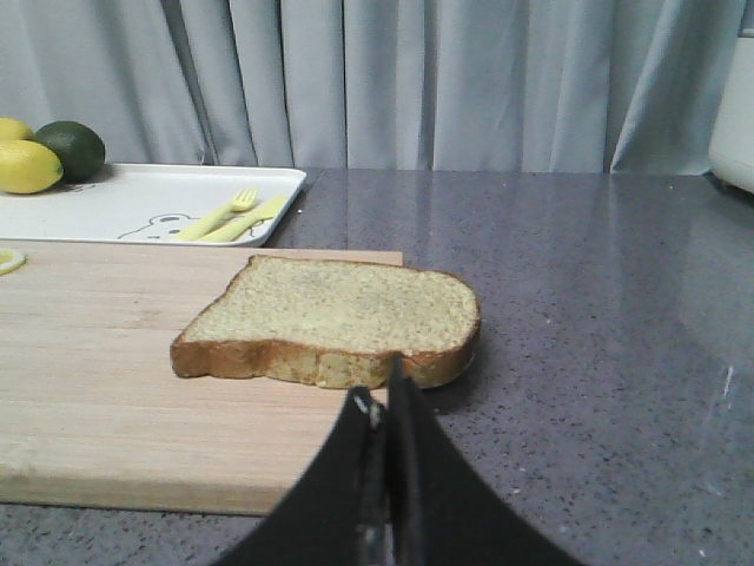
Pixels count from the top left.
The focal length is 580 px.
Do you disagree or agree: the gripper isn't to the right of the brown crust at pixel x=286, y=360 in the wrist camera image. disagree
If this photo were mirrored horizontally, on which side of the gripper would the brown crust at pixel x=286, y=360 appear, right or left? right
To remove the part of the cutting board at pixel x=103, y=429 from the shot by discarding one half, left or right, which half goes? left
